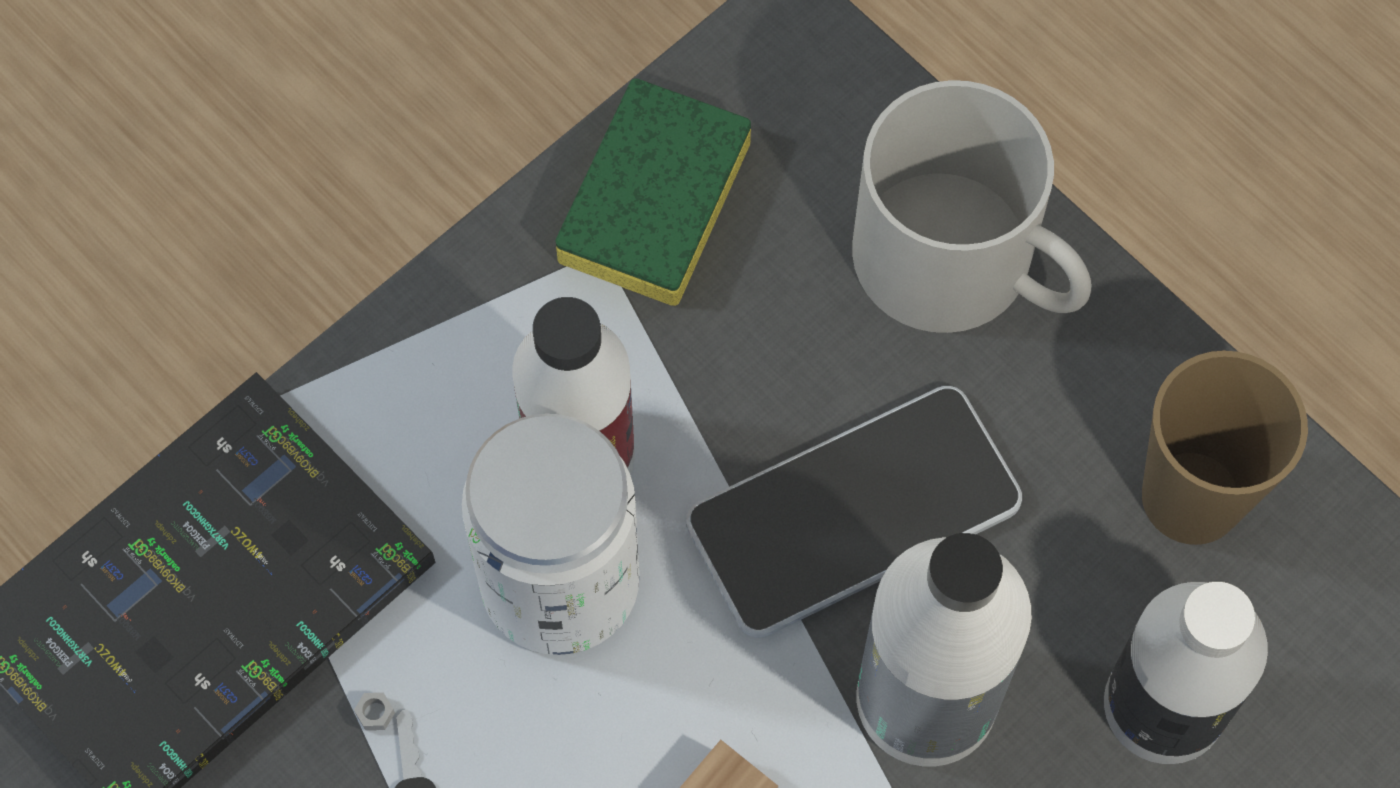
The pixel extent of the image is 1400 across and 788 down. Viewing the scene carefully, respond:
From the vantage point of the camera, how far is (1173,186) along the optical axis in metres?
2.076

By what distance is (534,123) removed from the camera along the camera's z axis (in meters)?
2.095

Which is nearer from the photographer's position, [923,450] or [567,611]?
[567,611]

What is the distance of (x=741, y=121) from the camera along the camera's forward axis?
1352mm

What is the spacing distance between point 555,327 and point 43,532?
916 millimetres

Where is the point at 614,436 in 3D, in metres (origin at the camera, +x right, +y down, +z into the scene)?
(-0.040, 0.020, 1.233)

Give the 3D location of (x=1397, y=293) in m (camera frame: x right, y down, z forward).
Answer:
(0.536, -0.077, 2.042)

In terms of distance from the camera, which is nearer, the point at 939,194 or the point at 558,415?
the point at 558,415

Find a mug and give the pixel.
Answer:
(963, 195)

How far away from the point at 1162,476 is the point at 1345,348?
0.848m

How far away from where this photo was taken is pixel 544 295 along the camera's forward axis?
1.341 metres

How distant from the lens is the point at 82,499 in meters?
1.975

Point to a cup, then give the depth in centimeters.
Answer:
(1219, 443), 129.1 centimeters

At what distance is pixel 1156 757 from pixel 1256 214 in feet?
2.975

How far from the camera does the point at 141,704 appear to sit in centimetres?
124.3

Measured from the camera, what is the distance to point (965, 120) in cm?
130.9

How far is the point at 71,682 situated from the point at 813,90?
1.579 feet

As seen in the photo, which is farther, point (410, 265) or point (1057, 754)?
point (410, 265)

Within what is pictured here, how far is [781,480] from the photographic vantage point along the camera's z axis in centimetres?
129.5
